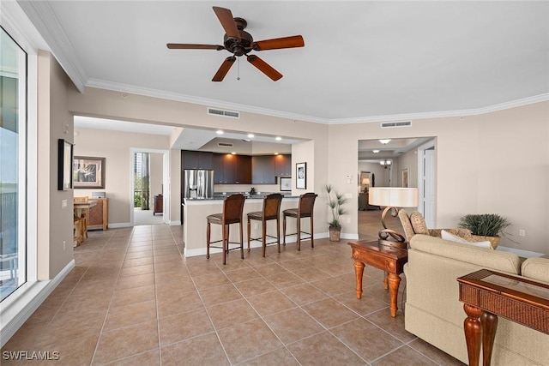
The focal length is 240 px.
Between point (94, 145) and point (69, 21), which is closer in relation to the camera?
point (69, 21)

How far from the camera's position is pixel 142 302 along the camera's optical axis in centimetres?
254

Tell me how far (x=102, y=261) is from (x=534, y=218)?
23.3ft

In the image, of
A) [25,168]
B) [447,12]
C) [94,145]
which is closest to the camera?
[447,12]

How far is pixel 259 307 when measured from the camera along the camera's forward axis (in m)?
2.44

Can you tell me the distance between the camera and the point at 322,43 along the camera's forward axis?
250cm

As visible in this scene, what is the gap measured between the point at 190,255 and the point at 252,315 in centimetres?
219

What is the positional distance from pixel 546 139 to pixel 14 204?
7277mm

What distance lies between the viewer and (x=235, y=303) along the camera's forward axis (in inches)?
98.8

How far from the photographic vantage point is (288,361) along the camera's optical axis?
170 cm

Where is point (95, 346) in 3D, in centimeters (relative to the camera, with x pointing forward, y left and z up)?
(184, 137, -125)

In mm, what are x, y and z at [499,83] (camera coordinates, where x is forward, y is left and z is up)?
(3492, -3260, 1441)

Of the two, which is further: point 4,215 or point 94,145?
point 94,145

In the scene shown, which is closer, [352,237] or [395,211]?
[395,211]

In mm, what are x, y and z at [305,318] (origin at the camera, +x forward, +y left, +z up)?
(2238, -291, -1258)

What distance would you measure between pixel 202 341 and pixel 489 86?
4.93m

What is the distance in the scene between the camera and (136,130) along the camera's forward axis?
6762 millimetres

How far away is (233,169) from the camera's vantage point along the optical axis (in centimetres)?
815

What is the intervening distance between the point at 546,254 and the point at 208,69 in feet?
19.5

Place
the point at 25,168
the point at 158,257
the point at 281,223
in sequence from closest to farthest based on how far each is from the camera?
the point at 25,168 < the point at 158,257 < the point at 281,223

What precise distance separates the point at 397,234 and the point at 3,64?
4.07 m

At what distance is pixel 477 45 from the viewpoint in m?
2.54

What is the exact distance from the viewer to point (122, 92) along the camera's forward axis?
11.7ft
